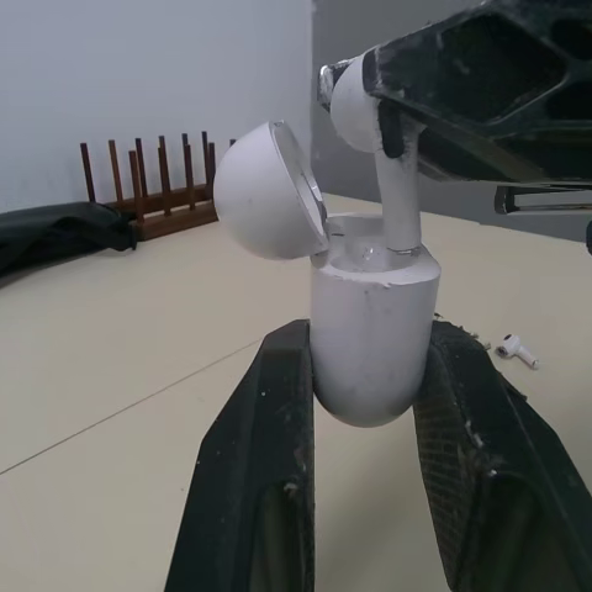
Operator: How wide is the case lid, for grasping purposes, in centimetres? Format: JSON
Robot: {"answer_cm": 1.6}
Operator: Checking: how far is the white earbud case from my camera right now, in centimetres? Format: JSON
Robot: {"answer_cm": 7.3}
